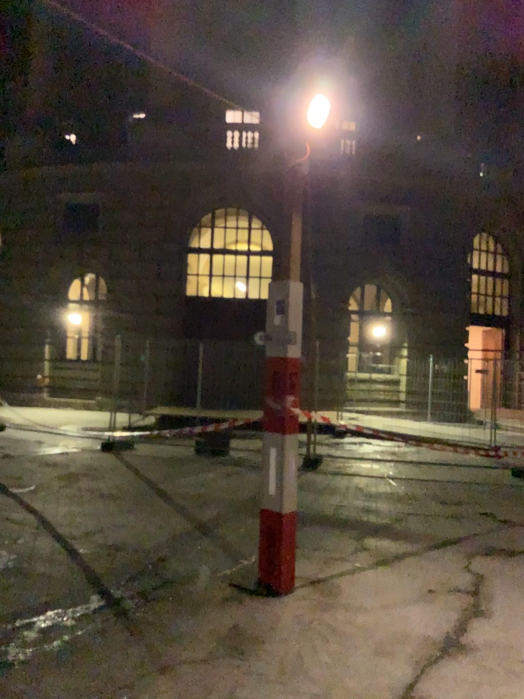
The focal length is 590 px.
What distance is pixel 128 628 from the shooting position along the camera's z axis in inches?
121

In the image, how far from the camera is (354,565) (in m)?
4.39

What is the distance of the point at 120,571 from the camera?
391 centimetres

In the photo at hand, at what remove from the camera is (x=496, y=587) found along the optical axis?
159 inches

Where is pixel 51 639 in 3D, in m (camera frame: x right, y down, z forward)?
(-1.04, 1.47, 2.91)

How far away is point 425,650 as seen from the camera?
303 centimetres

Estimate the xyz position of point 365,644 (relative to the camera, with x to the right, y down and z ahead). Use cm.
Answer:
(55, 158, 305)

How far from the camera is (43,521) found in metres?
4.86

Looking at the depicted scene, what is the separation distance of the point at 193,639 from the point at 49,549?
1.69 meters

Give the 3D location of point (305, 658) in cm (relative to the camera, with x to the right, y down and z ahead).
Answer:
(22, 155, 287)

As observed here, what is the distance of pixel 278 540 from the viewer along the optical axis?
376 cm

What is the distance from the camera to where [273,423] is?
3816 mm

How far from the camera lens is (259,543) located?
3.82 meters

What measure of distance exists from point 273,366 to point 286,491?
32.9 inches
